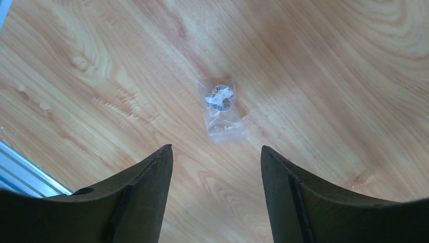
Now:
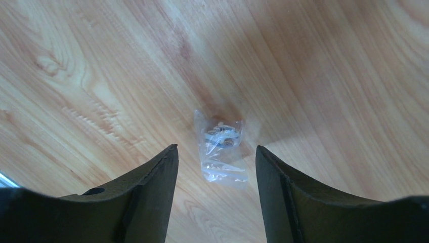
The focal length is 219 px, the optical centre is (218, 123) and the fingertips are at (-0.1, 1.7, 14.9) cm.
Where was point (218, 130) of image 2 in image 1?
[216, 91]
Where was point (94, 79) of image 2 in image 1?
[115, 68]
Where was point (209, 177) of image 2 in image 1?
[215, 139]
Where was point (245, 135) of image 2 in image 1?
[239, 95]
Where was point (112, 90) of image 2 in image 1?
[129, 75]
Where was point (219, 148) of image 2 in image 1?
[220, 111]
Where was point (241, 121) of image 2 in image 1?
[231, 79]
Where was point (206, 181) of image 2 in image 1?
[213, 146]
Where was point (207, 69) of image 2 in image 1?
[200, 43]
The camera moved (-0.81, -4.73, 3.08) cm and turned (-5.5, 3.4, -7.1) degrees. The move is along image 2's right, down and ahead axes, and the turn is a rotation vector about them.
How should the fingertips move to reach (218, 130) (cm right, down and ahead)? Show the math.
Same point in image 1: (216, 91)
Lens distortion: small
With the camera's turn undone = (216, 91) rotated by (5.5, -3.4, 7.1) degrees = (208, 68)
Disparity in y = 68 - 130 = -62 px
Pixels from centre = 68 - 123 = -55 px
Depth = (focal length * move down - pixels from centre * move ahead) / disparity = (219 * (-4.73) - (-55) * 3.08) / (-62) = (-1035.87 - (-169.4)) / (-62) = -866.47 / (-62) = 14.0 cm
Right of the camera = (x - centre x) * depth / focal length = (218 - 218) * 14.0 / 219 = 0.0 cm
Down from the camera = (y - centre y) * depth / focal length = (130 - 123) * 14.0 / 219 = 0.4 cm
Offset = (right, down, depth) - fingertips = (0.0, 0.4, 14.0) - (-0.1, 1.7, 14.9) = (0.1, -1.3, -0.9) cm
Would closing now pinch that exact spot? maybe
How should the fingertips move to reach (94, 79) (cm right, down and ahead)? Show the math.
Same point in image 1: (115, 68)
Lens distortion: small
With the camera's turn undone = (115, 68) rotated by (5.5, -3.4, 7.1) degrees = (104, 29)
Disparity in y = 29 - 79 = -50 px
Pixels from centre = 29 - 123 = -94 px
Depth = (focal length * move down - pixels from centre * move ahead) / disparity = (219 * (-4.73) - (-94) * 3.08) / (-50) = (-1035.87 - (-289.52)) / (-50) = -746.35 / (-50) = 14.9 cm
Right of the camera = (x - centre x) * depth / focal length = (94 - 218) * 14.9 / 219 = -8.4 cm
Down from the camera = (y - centre y) * depth / focal length = (79 - 123) * 14.9 / 219 = -3.0 cm
Offset = (right, down, depth) - fingertips = (-8.4, -3.0, 14.9) - (-0.1, 1.7, 14.9) = (-8.3, -4.7, 0.0) cm
Would closing now pinch that exact spot? no
